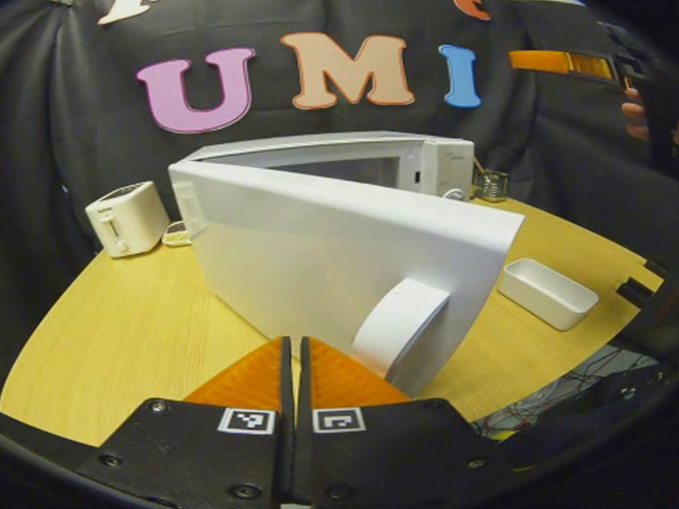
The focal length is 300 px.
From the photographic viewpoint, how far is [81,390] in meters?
0.223

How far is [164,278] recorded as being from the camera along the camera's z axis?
48.2 centimetres

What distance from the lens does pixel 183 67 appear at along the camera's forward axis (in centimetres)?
53.2

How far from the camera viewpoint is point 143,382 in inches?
10.25

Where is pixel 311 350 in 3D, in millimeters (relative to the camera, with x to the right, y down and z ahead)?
(-12, 52, 134)

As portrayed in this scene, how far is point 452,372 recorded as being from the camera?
11.24 inches

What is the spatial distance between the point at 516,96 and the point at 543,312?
87.1cm

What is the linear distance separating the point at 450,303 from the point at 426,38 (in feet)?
3.058

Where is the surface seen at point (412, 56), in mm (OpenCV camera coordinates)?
(242, -643, 674)

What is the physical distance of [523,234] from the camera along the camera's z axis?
23.25 inches

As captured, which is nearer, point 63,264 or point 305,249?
point 305,249

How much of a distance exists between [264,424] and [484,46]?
3.643 ft

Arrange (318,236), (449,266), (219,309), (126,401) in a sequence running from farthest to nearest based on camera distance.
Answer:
1. (219,309)
2. (126,401)
3. (318,236)
4. (449,266)

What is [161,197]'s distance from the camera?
2.310ft

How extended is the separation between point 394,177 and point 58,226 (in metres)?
0.872

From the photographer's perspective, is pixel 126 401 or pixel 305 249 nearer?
pixel 305 249

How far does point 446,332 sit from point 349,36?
860 mm

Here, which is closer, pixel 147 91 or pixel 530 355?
pixel 530 355

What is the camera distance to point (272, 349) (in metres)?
0.130

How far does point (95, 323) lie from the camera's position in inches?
13.60

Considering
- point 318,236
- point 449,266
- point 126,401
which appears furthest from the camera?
point 126,401

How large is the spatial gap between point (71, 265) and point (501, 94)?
1488 mm

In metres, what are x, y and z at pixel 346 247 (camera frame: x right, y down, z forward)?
(0.004, -0.004, 0.158)
